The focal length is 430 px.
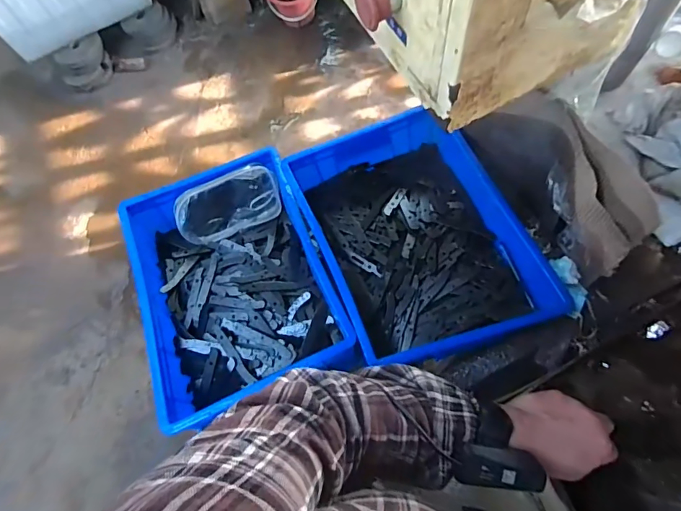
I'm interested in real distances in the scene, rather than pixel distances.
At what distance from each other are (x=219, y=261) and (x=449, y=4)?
21.95 inches

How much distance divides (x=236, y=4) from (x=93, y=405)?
1.707 m

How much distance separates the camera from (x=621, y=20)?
1.312ft

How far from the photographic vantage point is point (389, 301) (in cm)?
70.9

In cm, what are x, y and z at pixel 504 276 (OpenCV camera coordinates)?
(25.8, 3.4, 70.0)

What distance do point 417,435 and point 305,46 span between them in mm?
1929

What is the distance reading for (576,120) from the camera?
495mm

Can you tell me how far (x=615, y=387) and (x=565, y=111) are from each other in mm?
434

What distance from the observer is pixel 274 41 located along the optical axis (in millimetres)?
1963

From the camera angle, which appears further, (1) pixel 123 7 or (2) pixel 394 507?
(1) pixel 123 7

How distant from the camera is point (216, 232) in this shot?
79.8 centimetres

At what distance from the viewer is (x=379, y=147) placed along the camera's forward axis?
0.800m

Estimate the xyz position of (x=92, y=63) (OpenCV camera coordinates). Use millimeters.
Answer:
(-1109, -854, 1860)

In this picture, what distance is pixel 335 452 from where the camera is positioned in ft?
1.065

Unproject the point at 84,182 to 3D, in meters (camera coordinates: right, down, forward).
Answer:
(-1.037, -0.295, 1.684)

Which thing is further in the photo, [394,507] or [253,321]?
[253,321]

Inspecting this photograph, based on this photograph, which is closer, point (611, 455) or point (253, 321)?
point (611, 455)

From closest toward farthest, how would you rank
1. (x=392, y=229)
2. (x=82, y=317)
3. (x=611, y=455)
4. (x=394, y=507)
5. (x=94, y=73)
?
(x=394, y=507) → (x=611, y=455) → (x=392, y=229) → (x=82, y=317) → (x=94, y=73)

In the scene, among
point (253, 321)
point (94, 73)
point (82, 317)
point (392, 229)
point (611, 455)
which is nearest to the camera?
point (611, 455)

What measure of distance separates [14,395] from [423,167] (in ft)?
4.875

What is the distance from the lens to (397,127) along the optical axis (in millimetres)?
778

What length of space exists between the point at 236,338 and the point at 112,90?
1780 mm

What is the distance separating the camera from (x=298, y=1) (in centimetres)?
184.4
